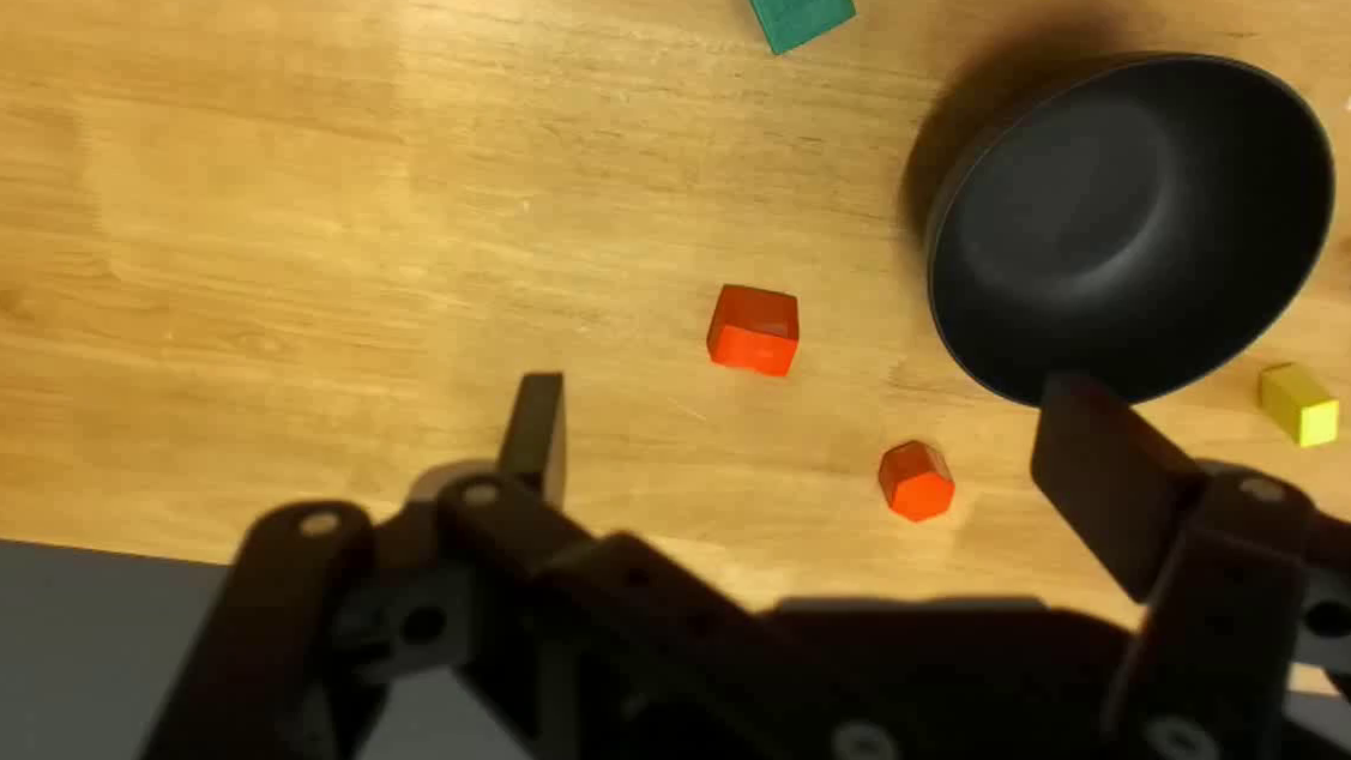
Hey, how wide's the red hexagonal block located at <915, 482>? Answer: Roughly 39 mm.
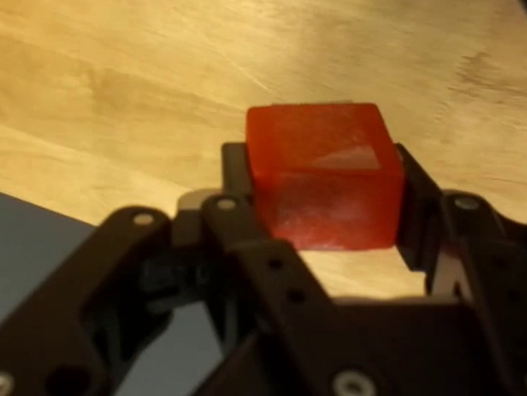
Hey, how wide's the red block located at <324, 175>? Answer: Roughly 40 mm.
